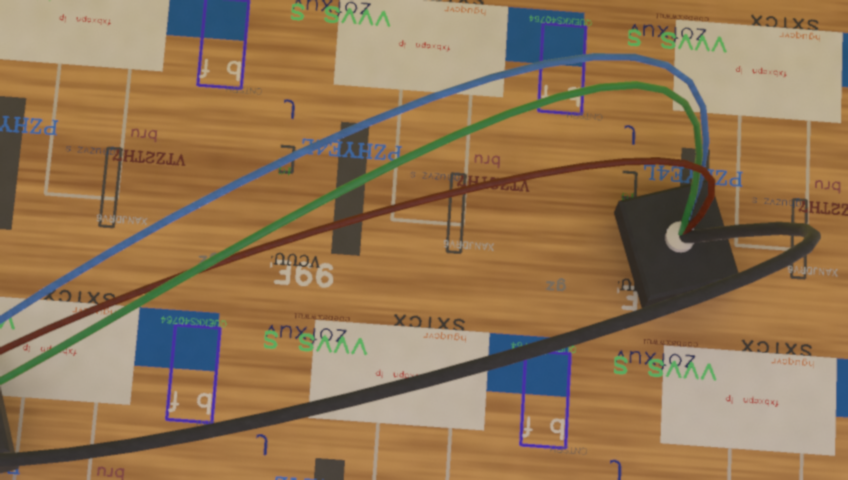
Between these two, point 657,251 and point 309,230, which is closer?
point 309,230

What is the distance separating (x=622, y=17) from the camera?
1.47 m

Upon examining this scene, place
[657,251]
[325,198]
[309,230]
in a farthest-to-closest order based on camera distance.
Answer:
[657,251]
[309,230]
[325,198]

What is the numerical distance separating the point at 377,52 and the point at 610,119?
5.39 inches

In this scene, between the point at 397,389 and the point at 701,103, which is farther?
the point at 701,103

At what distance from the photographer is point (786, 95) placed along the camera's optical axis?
1.46 metres

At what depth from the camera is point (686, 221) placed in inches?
54.68

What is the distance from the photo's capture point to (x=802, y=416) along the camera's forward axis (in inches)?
55.50

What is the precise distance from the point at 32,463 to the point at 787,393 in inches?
16.63

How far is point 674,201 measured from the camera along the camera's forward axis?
1.41 meters

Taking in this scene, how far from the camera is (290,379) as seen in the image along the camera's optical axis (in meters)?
1.40

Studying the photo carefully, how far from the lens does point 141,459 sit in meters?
1.39

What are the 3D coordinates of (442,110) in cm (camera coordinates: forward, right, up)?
(144.9, 1.0, 7.3)

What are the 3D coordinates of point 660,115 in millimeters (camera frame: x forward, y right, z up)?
(1455, 134, 70)

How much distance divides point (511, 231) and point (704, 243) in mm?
108

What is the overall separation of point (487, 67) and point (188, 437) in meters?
0.34

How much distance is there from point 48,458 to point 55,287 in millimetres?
108

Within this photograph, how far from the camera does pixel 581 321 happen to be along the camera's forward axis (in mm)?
1419

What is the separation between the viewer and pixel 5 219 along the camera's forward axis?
141.8 centimetres

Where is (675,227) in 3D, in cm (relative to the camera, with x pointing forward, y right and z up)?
(140.3, 13.7, 0.7)

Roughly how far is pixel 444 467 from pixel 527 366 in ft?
0.24

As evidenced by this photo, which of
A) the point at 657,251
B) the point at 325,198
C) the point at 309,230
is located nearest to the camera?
the point at 325,198
